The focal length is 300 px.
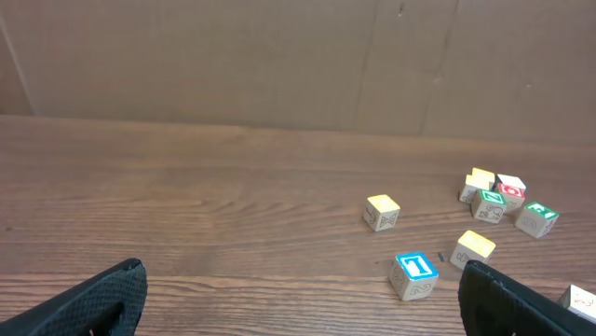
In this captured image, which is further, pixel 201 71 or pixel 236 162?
pixel 201 71

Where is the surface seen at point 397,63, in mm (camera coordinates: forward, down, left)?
(579, -204, -187)

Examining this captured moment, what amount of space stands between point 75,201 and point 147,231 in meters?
0.12

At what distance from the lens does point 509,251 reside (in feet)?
1.18

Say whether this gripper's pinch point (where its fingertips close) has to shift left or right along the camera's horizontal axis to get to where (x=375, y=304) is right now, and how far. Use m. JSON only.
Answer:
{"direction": "right", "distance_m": 0.072}

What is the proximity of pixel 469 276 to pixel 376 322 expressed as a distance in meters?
0.21

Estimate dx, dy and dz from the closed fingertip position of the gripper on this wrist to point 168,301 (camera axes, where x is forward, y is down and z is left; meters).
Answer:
(0.172, 0.083, 0.116)

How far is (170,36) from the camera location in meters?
0.54

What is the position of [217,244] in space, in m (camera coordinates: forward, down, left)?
(0.332, 0.082, 0.091)

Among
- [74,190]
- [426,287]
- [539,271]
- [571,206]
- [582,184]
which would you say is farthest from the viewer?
[582,184]

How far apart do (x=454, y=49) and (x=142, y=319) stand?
25.76 inches

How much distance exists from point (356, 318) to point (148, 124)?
523 mm

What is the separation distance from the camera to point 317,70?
0.58 m

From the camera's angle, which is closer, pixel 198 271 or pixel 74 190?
pixel 198 271

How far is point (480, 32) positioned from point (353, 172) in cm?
36.8

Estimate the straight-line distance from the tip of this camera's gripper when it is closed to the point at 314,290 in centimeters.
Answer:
21.2

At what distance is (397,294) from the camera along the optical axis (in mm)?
294

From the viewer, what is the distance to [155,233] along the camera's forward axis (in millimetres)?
338

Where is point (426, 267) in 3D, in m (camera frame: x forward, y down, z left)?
(0.285, 0.093, -0.119)

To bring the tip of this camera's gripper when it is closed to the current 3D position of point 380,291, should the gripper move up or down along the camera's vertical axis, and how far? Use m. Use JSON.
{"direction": "down", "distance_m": 0.086}

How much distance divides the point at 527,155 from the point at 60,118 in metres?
0.93

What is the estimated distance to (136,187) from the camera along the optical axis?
0.41 meters

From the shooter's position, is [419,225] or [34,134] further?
[34,134]

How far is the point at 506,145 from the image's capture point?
0.64 metres

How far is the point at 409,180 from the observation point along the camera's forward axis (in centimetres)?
48.4

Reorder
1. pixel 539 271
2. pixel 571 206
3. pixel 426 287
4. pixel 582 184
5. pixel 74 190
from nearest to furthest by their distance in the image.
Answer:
pixel 426 287 < pixel 539 271 < pixel 74 190 < pixel 571 206 < pixel 582 184

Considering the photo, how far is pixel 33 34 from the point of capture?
528 mm
